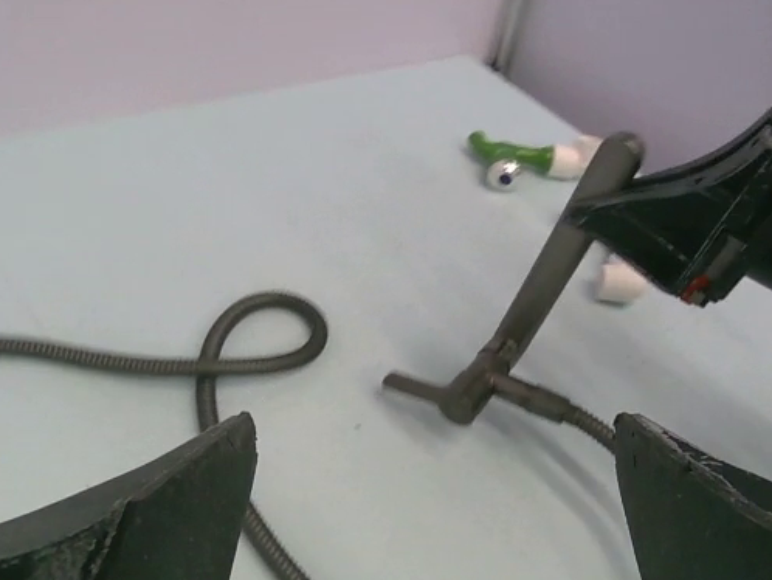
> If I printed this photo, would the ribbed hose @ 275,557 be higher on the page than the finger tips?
no
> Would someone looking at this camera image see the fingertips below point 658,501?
no
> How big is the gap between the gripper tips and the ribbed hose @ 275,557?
9.8 in
